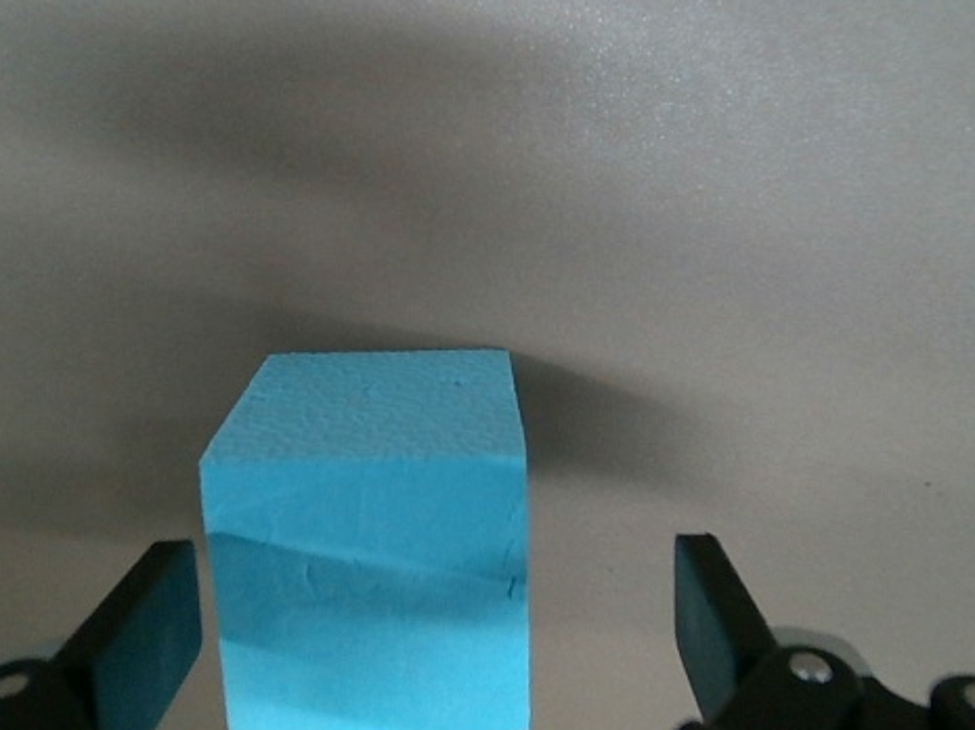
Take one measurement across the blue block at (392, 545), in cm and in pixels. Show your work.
Real span ~ 5.7 cm
Endpoints: (210, 551), (526, 541)
Span in pixels = sqrt((526 - 210)**2 + (551 - 541)**2) = 316 px
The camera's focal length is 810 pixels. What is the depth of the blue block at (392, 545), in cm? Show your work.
Depth = focal length * real span / span in pixels = 810 * 5.7 / 316 = 14.6 cm
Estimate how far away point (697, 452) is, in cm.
20.8
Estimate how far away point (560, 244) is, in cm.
19.5
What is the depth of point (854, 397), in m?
0.207
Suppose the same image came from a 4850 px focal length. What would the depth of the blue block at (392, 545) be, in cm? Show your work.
Depth = focal length * real span / span in pixels = 4850 * 5.7 / 316 = 87.5 cm
